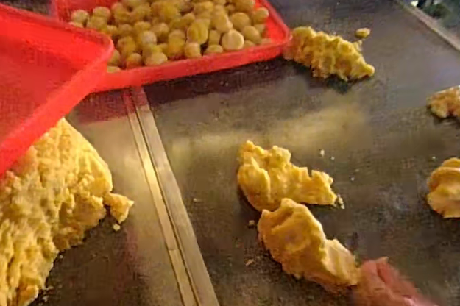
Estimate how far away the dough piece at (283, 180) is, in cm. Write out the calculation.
Edge pixels: (236, 178), (332, 178)
Real size: about 12.8 cm
Size in pixels = 332 - 236 = 96 px
Focal length: about 440 px
Depth = focal length * real size / size in pixels = 440 * 12.8 / 96 = 58.7 cm
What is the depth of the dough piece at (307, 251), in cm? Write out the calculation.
Edge pixels: (266, 210), (345, 291)
Real size: about 12.9 cm
Size in pixels = sqrt((345 - 266)^2 + (291 - 210)^2) = 113 px
Depth = focal length * real size / size in pixels = 440 * 12.9 / 113 = 50.2 cm
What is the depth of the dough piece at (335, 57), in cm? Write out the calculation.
Edge pixels: (286, 46), (374, 70)
Real size: about 16.0 cm
Size in pixels = sqrt((374 - 286)^2 + (70 - 46)^2) = 91 px
Depth = focal length * real size / size in pixels = 440 * 16.0 / 91 = 77.4 cm
